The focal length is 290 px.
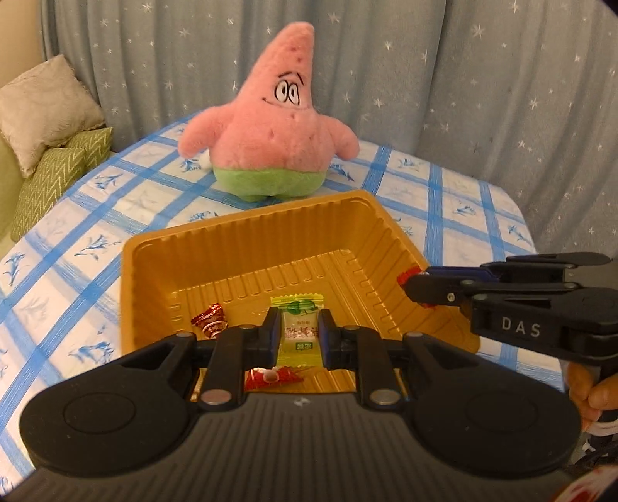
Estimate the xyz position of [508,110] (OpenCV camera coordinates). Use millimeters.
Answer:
(452, -292, 456)

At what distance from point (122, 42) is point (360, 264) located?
3.499 ft

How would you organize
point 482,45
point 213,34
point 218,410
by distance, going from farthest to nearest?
point 213,34, point 482,45, point 218,410

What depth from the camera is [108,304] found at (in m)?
0.265

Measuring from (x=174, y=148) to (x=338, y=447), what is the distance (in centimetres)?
58.2

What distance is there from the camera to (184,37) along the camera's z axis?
596 mm

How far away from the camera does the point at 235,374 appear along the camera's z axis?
7.0 cm

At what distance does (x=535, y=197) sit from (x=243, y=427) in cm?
80.5

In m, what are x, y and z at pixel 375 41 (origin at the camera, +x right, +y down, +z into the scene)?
(0.149, -0.406, 0.457)

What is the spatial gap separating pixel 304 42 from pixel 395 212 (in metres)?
0.278

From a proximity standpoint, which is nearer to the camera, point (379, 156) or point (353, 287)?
point (353, 287)

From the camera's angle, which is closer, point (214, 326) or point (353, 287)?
point (214, 326)

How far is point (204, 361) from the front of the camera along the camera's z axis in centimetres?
8.9

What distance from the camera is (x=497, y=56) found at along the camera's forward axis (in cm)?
40.6

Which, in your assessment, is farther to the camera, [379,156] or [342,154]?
[379,156]

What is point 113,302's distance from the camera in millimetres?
268

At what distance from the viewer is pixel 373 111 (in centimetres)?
55.1

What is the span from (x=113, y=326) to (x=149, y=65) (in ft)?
2.686

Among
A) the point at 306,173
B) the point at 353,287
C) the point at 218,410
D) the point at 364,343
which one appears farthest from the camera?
the point at 306,173

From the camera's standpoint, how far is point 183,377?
0.075m

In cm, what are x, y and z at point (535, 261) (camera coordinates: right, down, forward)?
(16.2, 1.2, 15.0)

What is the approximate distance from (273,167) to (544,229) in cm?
76.7

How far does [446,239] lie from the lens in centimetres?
38.6
